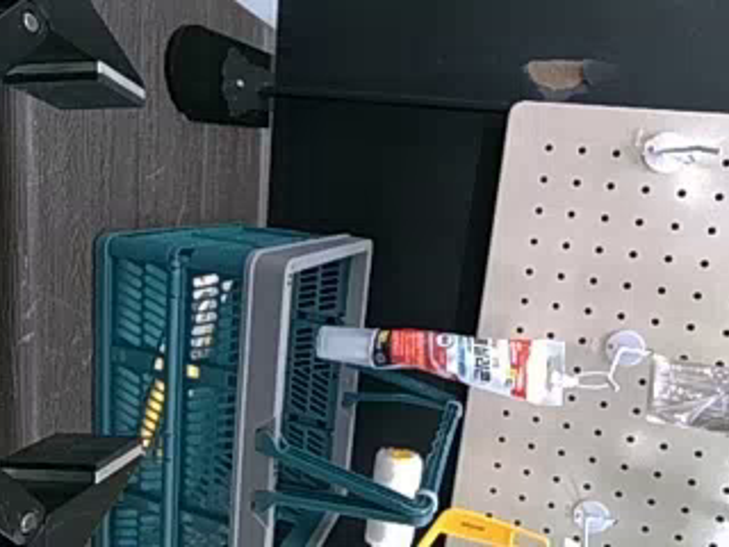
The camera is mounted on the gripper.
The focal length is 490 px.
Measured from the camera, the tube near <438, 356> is 40 centimetres away.
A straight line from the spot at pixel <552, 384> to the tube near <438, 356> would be 9 centimetres long.
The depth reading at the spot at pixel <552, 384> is 38 centimetres.
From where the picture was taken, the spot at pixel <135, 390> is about 39 centimetres away.
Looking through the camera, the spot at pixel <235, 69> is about 50 centimetres away.
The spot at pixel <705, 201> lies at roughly 41 centimetres from the camera.
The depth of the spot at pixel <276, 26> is 56 centimetres.
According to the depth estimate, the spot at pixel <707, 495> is 44 centimetres from the camera.
